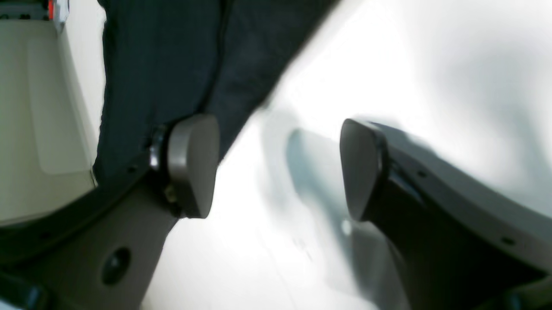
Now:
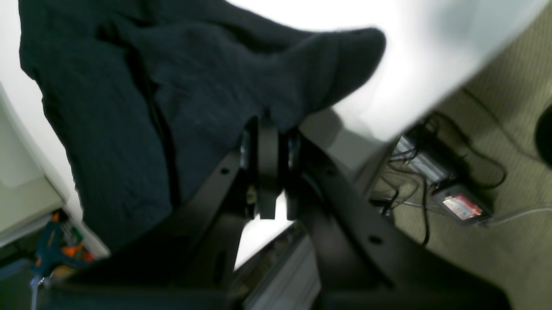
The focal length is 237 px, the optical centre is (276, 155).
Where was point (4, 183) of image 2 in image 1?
[56, 168]
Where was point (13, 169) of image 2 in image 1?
[68, 157]
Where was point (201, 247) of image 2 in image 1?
on the gripper
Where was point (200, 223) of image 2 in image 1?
on the gripper
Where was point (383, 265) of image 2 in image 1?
on the gripper
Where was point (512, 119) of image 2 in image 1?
out of view
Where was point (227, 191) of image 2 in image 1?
on the gripper
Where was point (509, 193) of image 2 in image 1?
out of view
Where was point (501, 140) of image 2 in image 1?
out of view
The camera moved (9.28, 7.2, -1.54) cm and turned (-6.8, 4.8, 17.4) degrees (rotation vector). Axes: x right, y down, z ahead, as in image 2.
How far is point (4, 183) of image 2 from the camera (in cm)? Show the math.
Match in image 1: (56, 168)
Lens distortion: too large to triangulate
Depth ≈ 58.2 cm
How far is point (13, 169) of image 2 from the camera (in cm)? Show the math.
Match in image 1: (68, 157)
Lens distortion: too large to triangulate
Depth ≈ 60.4 cm
